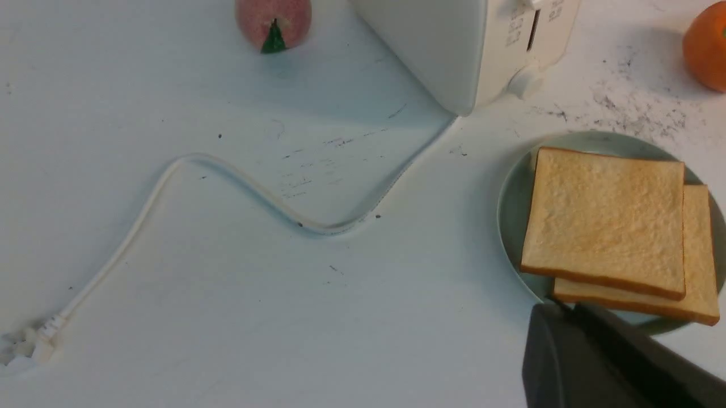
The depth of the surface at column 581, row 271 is 37.4 centimetres.
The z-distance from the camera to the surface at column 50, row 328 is 39.8 centimetres.
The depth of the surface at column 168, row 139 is 47.6 centimetres.
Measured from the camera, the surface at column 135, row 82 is 50.5 centimetres away.
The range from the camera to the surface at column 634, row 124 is 47.3 centimetres.
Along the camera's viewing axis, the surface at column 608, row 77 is 49.8 centimetres out.
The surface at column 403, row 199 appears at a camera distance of 44.2 centimetres.
